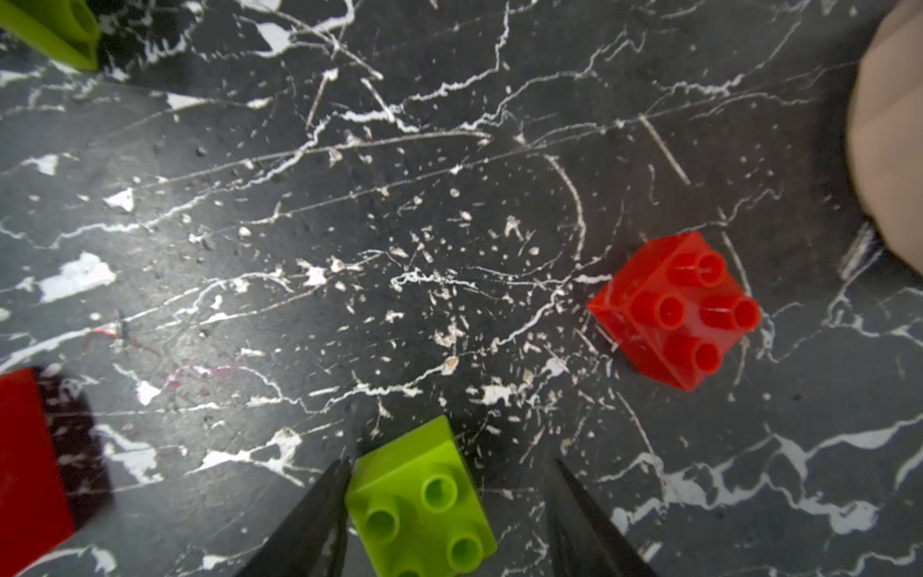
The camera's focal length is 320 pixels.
Left/right offset of the lime green lego brick at pixel (415,508) with respect to the end effector? A rough figure will do.
Answer:
Left by 9 mm.
